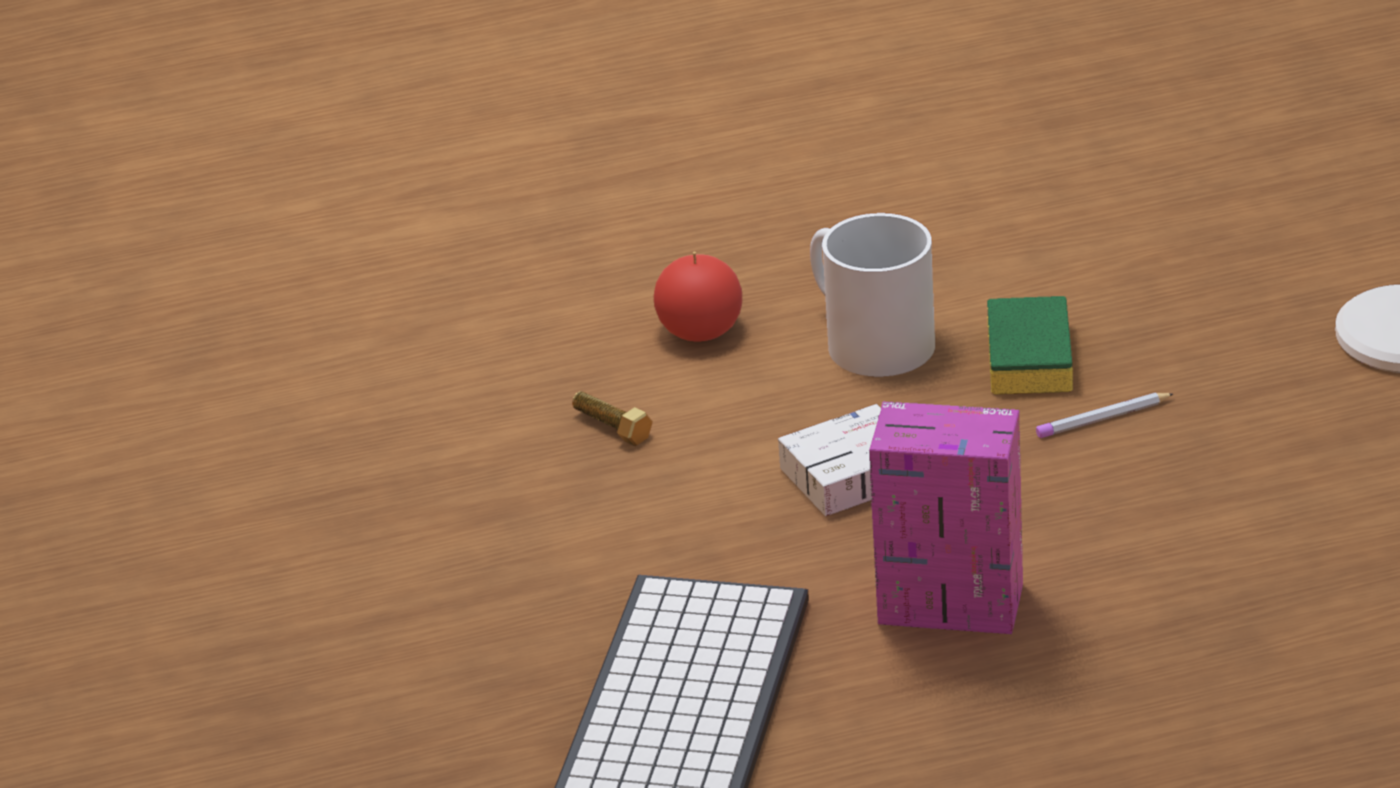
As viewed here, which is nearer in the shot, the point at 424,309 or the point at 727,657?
the point at 727,657

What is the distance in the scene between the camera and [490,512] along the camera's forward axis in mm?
2748

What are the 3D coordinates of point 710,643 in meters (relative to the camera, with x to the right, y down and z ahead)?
(0.008, 0.180, 2.567)

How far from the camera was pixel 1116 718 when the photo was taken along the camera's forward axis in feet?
8.178

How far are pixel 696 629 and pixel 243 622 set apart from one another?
1.134 feet

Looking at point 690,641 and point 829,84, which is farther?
point 829,84

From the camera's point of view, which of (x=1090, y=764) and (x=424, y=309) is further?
(x=424, y=309)

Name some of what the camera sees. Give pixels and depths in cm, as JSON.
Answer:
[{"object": "pencil", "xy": [1100, 414], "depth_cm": 278.8}, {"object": "mug", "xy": [876, 293], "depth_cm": 282.2}]

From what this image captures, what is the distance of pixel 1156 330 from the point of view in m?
2.894

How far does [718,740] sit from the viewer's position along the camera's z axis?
8.139 ft

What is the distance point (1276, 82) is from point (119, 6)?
1.131 m

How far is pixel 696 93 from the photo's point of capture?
3.270 m

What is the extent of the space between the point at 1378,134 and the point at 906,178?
0.417m

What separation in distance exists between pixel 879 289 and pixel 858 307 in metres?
0.026

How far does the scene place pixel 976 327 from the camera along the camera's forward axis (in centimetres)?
291.5

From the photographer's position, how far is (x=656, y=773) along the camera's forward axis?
8.043 ft

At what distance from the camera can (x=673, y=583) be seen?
103.50 inches

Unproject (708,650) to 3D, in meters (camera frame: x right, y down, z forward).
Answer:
(0.006, 0.185, 2.560)
